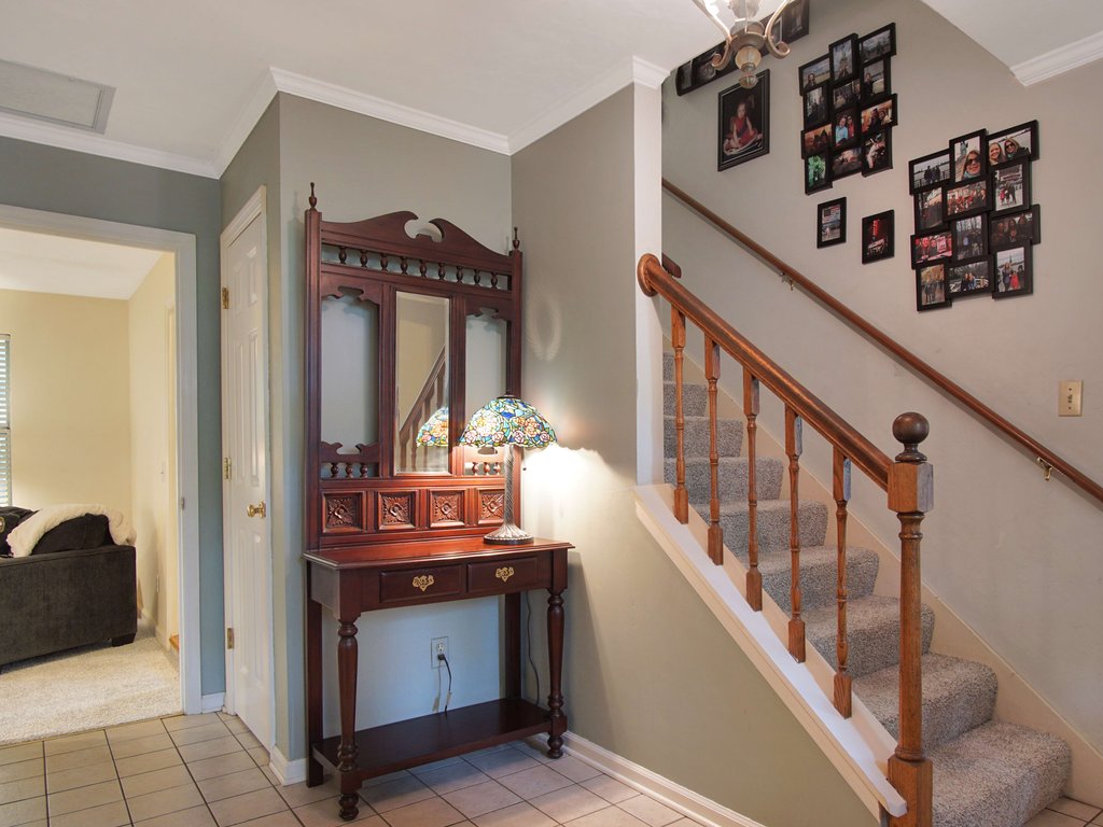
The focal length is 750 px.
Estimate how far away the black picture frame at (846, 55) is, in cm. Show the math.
Endpoints: (844, 37), (843, 81)
True size: about 18.2 cm
Size in the image = sqrt((844 - 843)^2 + (81 - 37)^2) = 44 px
Depth = focal length * true size / size in the image = 750 * 18.2 / 44 = 310.2 cm
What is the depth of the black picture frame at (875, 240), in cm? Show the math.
Endpoints: (877, 213), (878, 261)
True size: about 19.3 cm
Size in the image = sqrt((878 - 877)^2 + (261 - 213)^2) = 48 px
Depth = focal length * true size / size in the image = 750 * 19.3 / 48 = 301.6 cm
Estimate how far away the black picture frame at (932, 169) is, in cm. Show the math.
Endpoints: (908, 177), (951, 165)
True size: about 16.4 cm
Size in the image = sqrt((951 - 908)^2 + (177 - 165)^2) = 45 px
Depth = focal length * true size / size in the image = 750 * 16.4 / 45 = 273.3 cm
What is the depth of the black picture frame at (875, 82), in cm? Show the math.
Endpoints: (875, 60), (875, 100)
True size: about 15.9 cm
Size in the image = 100 - 60 = 40 px
Depth = focal length * true size / size in the image = 750 * 15.9 / 40 = 298.1 cm
